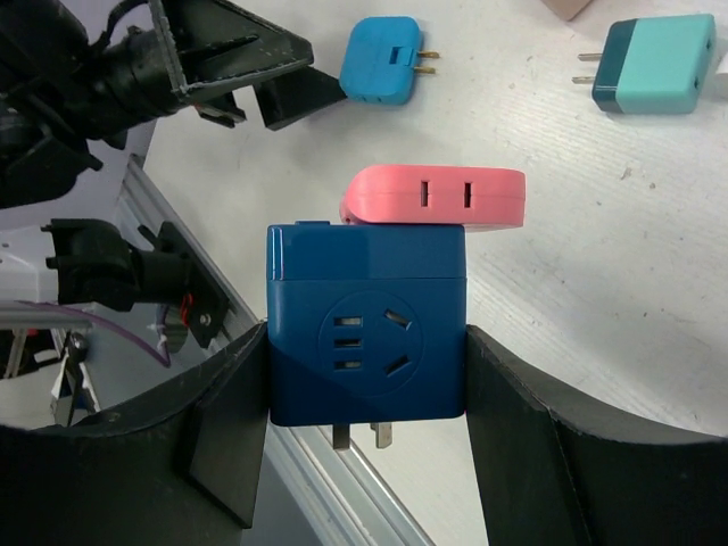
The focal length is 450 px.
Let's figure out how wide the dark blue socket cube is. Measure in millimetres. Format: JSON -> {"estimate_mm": 57}
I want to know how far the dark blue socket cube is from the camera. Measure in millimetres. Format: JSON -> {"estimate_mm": 127}
